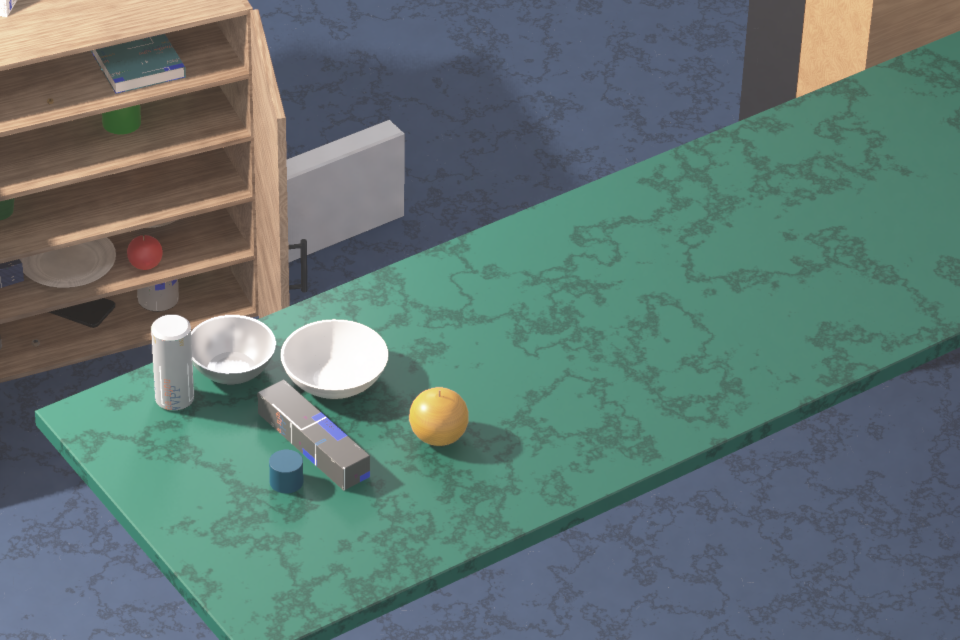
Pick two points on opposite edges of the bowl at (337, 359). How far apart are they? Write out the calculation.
Actual size: about 14.5 cm
Edge pixels: (282, 359), (387, 359)
Size in the image = 387 - 282 = 105 px
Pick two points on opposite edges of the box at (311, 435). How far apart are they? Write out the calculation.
Actual size: about 5.7 cm
Edge pixels: (299, 450), (327, 419)
Size in the image = sqrt((327 - 299)^2 + (450 - 419)^2) = 42 px
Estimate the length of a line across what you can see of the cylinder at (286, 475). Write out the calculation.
Actual size: about 5.6 cm
Edge pixels: (286, 450), (286, 492)
Size in the image = 492 - 450 = 42 px
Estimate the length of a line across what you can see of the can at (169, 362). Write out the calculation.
Actual size: about 5.1 cm
Edge pixels: (153, 364), (191, 361)
Size in the image = sqrt((191 - 153)^2 + (364 - 361)^2) = 38 px
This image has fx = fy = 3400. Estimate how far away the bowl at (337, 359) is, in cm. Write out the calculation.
Distance = focal length * actual size / size in the image = 3400 * 14.5 / 105 = 469.5 cm
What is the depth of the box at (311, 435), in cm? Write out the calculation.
Distance = focal length * actual size / size in the image = 3400 * 5.7 / 42 = 461.4 cm
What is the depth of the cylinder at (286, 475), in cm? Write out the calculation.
Distance = focal length * actual size / size in the image = 3400 * 5.6 / 42 = 453.3 cm
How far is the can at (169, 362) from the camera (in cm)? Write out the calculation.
Distance = focal length * actual size / size in the image = 3400 * 5.1 / 38 = 456.3 cm
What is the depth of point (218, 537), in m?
4.461
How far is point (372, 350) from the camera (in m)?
4.712
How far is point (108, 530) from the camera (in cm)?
570.7
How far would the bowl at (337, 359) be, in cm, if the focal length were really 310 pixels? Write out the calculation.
Distance = focal length * actual size / size in the image = 310 * 14.5 / 105 = 42.8 cm
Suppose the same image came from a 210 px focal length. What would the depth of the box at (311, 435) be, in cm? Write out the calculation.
Distance = focal length * actual size / size in the image = 210 * 5.7 / 42 = 28.5 cm
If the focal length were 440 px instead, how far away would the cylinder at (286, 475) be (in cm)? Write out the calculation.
Distance = focal length * actual size / size in the image = 440 * 5.6 / 42 = 58.7 cm
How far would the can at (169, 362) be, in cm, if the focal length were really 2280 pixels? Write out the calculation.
Distance = focal length * actual size / size in the image = 2280 * 5.1 / 38 = 306.0 cm
